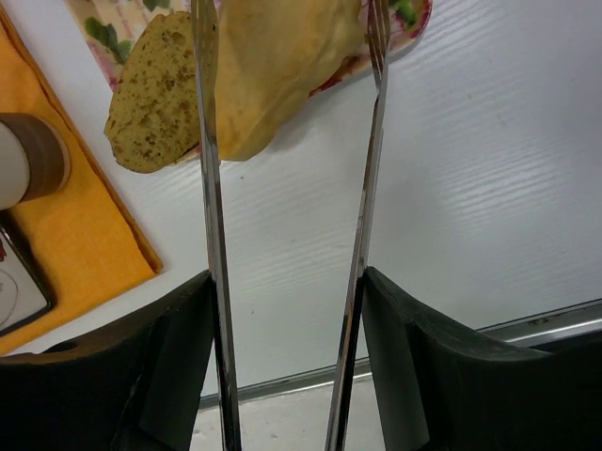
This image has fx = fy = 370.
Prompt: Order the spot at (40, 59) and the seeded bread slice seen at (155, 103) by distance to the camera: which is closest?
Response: the seeded bread slice seen at (155, 103)

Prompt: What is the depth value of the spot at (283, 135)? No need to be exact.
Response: 26 cm

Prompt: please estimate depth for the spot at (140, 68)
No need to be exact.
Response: 22 cm

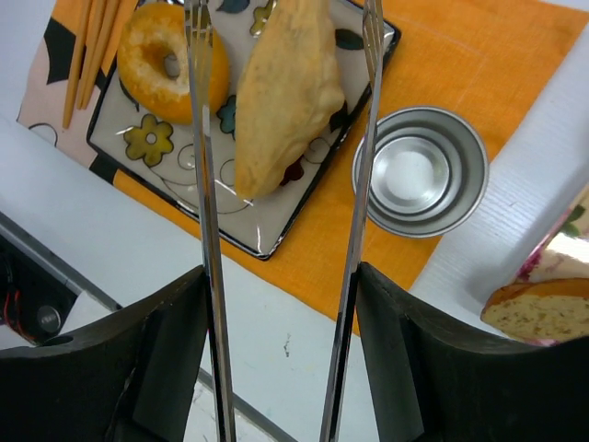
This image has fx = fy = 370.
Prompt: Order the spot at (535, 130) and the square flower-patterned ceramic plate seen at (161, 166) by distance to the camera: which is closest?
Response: the spot at (535, 130)

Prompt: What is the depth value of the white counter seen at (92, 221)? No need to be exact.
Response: 37 cm

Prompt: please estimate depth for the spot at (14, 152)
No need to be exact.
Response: 38 cm

